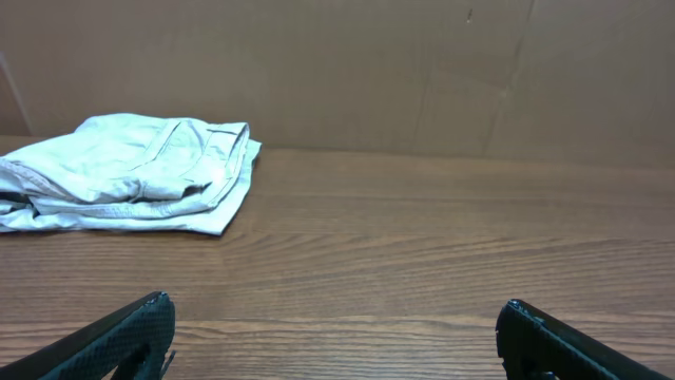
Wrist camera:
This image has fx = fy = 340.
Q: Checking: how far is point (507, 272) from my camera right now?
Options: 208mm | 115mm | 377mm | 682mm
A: 377mm
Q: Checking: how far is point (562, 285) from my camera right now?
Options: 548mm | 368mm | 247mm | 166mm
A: 368mm
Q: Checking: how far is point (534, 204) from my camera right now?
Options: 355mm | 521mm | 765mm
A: 521mm
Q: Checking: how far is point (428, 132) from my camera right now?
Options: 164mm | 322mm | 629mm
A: 629mm
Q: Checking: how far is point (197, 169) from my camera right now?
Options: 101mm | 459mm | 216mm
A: 459mm
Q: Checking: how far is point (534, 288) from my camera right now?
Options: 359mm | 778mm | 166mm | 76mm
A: 359mm
